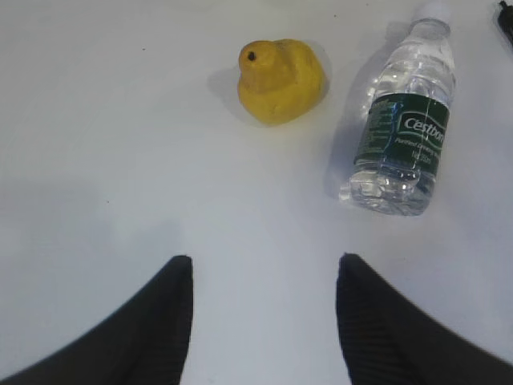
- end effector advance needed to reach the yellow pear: 218mm
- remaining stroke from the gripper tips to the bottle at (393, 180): 169mm
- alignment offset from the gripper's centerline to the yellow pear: right: 17mm, up: 33mm
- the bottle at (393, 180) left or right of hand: right
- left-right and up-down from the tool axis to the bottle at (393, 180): right: 96mm, down: 31mm
